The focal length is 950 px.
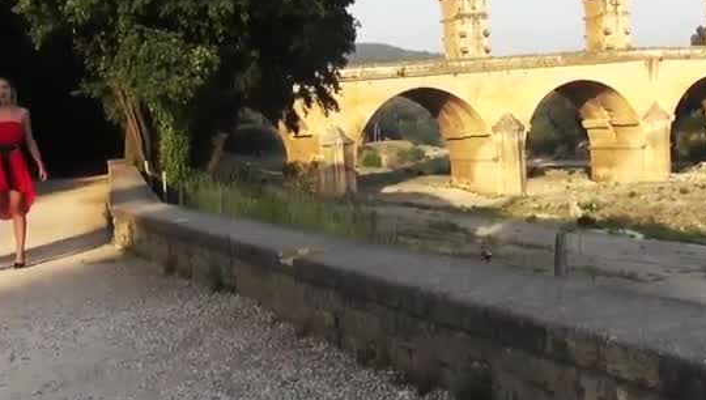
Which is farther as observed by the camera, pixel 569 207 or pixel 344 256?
pixel 569 207

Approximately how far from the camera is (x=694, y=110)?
1802 inches

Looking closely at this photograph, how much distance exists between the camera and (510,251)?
9824mm

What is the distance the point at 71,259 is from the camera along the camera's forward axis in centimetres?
682

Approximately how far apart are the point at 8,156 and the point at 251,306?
2.41 meters

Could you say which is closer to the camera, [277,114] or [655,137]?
[277,114]

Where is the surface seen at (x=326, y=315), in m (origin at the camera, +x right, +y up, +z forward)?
(-0.11, -0.49, 4.04)

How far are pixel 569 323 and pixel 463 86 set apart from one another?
2699 cm

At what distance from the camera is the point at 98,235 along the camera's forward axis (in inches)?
312

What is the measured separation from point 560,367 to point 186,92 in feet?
24.1

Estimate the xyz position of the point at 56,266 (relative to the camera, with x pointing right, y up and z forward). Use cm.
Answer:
(-199, -44, 653)

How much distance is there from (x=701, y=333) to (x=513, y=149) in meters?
27.5

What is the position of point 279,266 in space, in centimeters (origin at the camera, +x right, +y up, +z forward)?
(-35, -31, 450)

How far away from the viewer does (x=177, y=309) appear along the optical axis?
4979mm

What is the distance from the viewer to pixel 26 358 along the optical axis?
4213mm

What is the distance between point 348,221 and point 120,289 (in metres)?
1.52

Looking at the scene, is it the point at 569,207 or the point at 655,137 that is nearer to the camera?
the point at 569,207

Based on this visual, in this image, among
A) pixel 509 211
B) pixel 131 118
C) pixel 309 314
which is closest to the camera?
pixel 309 314

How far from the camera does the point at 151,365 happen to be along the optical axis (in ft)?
13.1

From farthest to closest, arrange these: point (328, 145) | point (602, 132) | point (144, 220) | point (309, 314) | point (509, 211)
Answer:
point (602, 132)
point (328, 145)
point (509, 211)
point (144, 220)
point (309, 314)

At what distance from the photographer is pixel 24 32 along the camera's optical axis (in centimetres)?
1553

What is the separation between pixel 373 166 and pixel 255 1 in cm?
3928

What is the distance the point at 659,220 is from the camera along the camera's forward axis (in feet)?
65.5
